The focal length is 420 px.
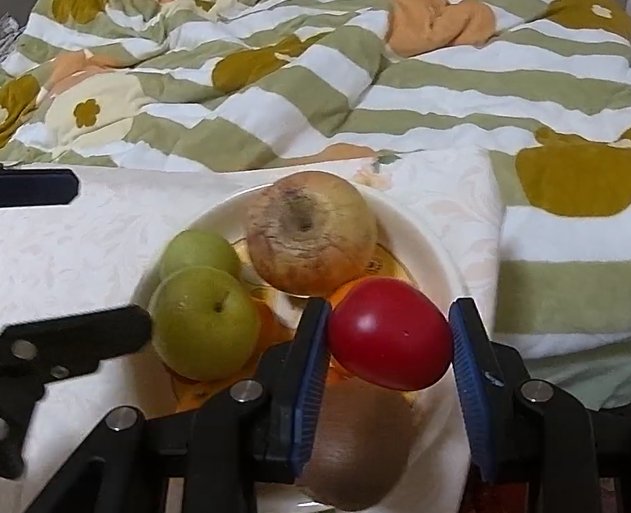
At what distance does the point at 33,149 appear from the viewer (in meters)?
0.774

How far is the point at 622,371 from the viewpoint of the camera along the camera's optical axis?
402mm

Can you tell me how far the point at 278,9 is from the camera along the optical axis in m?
0.813

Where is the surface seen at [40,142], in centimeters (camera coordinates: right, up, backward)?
(-63.1, 22.4, -77.3)

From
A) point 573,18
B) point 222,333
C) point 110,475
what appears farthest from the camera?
point 573,18

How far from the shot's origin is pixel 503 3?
0.662 m

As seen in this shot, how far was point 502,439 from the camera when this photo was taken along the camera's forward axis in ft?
0.225

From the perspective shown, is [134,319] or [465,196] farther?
[465,196]

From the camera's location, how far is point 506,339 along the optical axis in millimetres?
386

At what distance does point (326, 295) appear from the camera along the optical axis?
0.225 m

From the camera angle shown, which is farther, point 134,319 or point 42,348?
point 134,319

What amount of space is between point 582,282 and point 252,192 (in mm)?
311

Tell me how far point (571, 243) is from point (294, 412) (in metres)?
0.372

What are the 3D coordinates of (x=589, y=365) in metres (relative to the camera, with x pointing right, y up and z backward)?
(0.312, -0.140, -0.406)

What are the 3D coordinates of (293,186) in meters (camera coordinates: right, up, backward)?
(-0.012, 0.037, -0.223)

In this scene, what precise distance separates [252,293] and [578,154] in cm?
37.6

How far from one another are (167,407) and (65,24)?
1.186m

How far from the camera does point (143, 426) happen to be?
0.076 m

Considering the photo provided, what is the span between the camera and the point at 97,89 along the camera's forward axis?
2.471 ft

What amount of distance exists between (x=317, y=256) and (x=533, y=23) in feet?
2.450

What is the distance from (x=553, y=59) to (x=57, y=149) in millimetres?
990

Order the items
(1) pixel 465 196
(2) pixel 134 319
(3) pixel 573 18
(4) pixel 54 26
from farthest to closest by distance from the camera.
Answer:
(4) pixel 54 26 → (3) pixel 573 18 → (1) pixel 465 196 → (2) pixel 134 319

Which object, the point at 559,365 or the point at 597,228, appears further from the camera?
the point at 559,365
